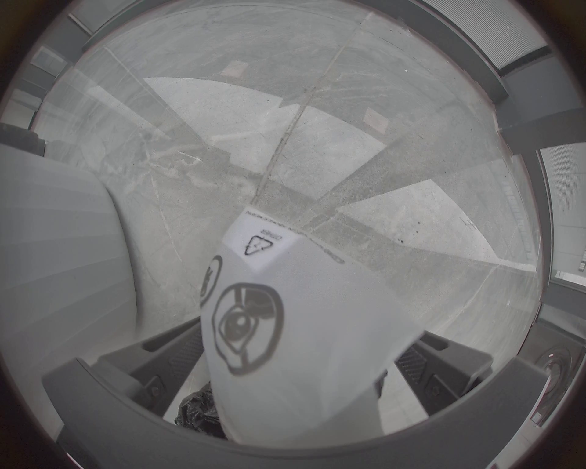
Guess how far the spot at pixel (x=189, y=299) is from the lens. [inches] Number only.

4.0

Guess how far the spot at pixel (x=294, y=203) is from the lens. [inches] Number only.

4.2

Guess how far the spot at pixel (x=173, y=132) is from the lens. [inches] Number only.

3.7

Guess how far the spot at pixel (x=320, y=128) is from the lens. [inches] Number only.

4.3

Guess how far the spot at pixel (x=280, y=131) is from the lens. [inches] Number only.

4.2

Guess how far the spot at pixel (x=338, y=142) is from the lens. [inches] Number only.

4.3

